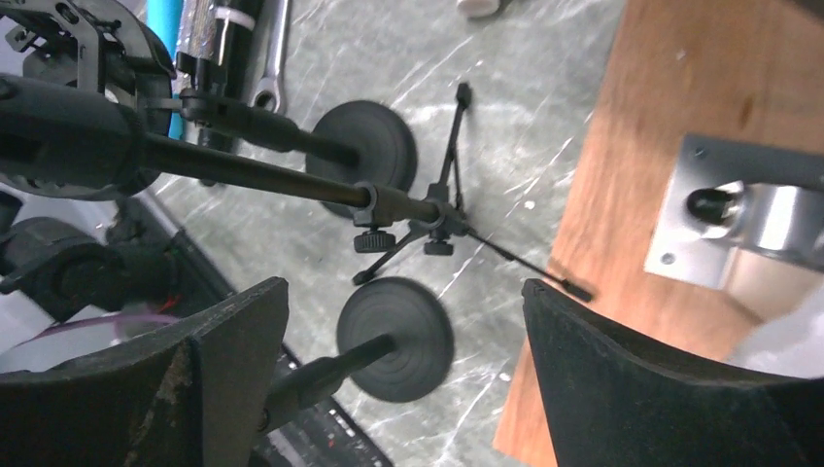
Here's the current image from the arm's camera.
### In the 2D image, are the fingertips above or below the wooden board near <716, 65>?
below

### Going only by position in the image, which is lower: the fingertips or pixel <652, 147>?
the fingertips

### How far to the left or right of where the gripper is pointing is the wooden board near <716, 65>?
right 0.209 meters

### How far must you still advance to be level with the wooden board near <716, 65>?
around 0.191 meters

